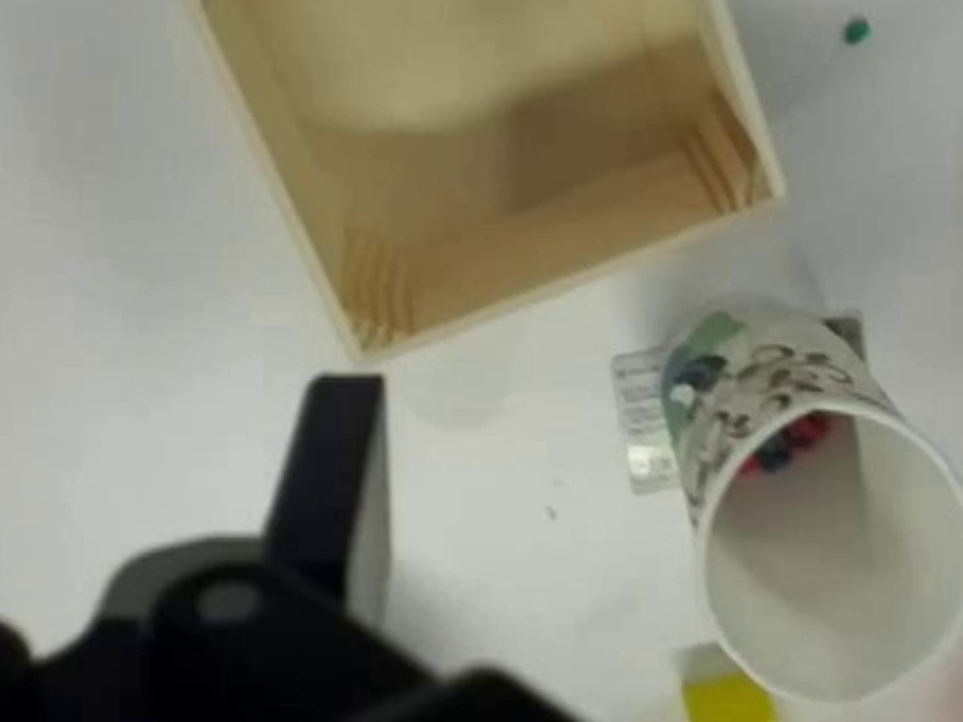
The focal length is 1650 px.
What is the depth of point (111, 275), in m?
0.520
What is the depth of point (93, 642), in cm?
11.9
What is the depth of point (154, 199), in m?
0.510
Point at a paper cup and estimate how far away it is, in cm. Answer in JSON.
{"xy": [844, 538], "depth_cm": 50.9}
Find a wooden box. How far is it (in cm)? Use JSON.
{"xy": [471, 41], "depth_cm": 49.5}
